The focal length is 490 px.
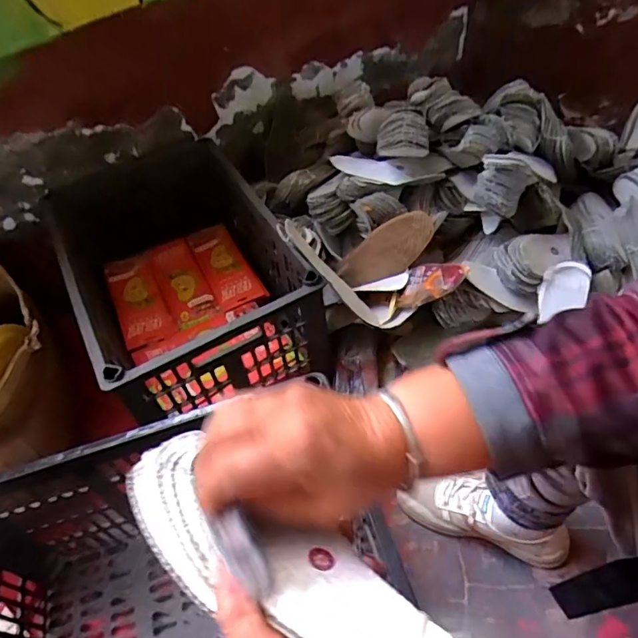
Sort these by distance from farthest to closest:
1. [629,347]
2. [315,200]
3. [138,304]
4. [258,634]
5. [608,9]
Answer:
[608,9], [138,304], [315,200], [629,347], [258,634]

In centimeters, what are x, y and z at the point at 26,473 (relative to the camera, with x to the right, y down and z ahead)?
(-33.8, 17.9, 56.9)

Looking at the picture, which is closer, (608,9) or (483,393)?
(483,393)

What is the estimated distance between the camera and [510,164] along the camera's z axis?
0.707 m

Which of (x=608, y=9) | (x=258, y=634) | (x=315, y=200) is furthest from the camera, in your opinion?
(x=608, y=9)

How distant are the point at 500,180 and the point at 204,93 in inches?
26.42

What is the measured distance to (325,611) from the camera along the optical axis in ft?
0.816

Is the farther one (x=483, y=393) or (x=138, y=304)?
(x=138, y=304)

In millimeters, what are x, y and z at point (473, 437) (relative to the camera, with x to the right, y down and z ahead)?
(91, 70, 289)

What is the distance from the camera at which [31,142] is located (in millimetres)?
873

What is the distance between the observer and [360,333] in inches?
33.18

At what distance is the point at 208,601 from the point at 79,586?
0.601 meters

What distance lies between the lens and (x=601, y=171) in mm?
959

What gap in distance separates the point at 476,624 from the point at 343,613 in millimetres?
526

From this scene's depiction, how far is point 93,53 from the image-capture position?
0.933m

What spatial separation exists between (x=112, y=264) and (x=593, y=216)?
949mm

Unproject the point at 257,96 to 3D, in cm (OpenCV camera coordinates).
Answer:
(-14.5, -52.2, 115.7)

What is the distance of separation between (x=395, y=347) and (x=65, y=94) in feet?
2.626

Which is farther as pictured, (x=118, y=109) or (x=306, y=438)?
(x=118, y=109)

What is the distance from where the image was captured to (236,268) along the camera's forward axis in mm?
1045

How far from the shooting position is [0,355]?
0.779 metres

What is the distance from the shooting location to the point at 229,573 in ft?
0.810

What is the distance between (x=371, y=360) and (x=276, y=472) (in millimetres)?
603
